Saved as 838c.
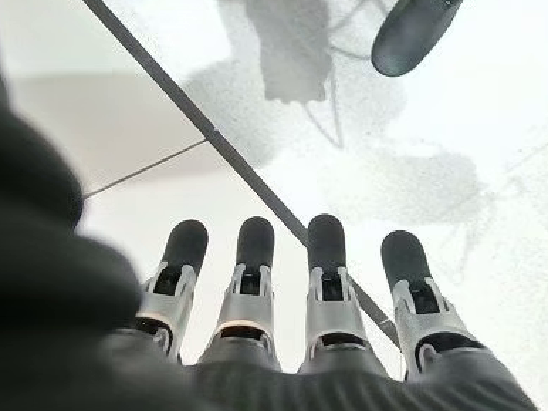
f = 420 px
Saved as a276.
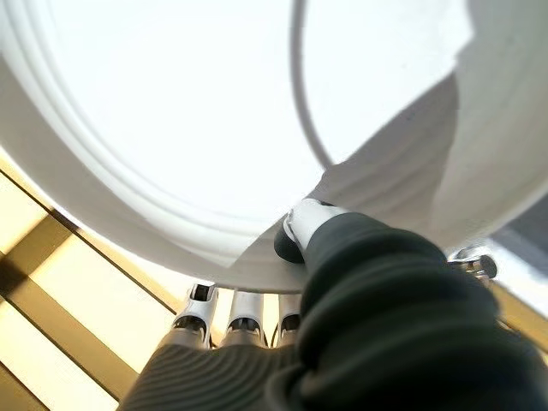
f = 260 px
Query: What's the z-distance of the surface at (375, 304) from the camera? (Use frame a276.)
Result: Roughly 1.8 inches.
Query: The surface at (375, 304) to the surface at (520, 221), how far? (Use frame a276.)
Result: Roughly 22.9 inches.
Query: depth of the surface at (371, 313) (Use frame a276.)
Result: Roughly 1.8 inches.
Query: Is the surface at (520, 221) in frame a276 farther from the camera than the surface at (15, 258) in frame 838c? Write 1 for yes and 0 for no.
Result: 1
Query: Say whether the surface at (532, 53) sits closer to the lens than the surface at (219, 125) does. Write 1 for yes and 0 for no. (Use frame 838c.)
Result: 1
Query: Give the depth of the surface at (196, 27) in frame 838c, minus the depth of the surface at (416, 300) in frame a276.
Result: 20.8 inches.
